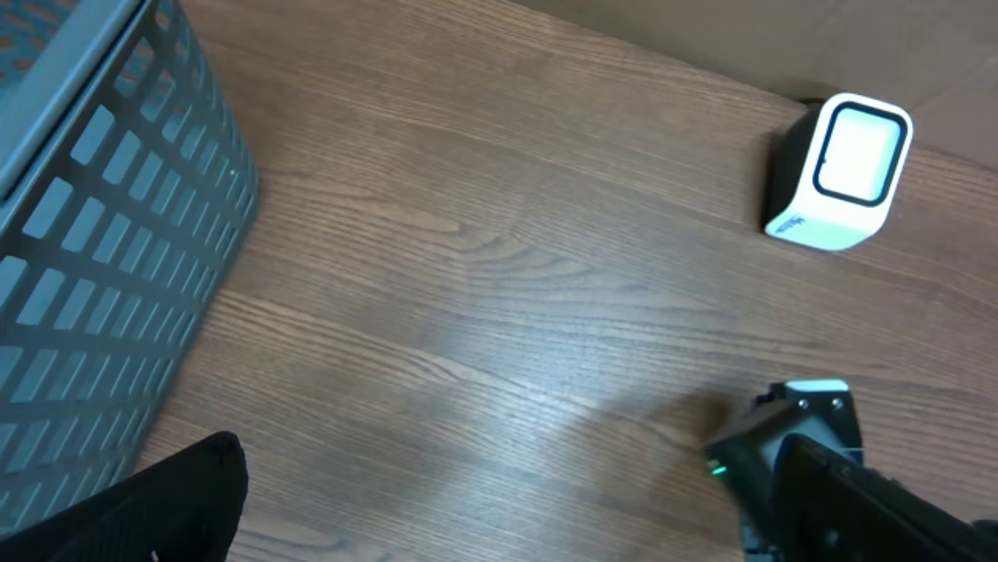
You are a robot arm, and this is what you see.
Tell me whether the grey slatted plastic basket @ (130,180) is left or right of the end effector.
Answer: Left.
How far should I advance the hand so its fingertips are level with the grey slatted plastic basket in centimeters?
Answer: 17.9 centimetres.
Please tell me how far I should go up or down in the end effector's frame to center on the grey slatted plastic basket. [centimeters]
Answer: Up by 0.7 centimetres.
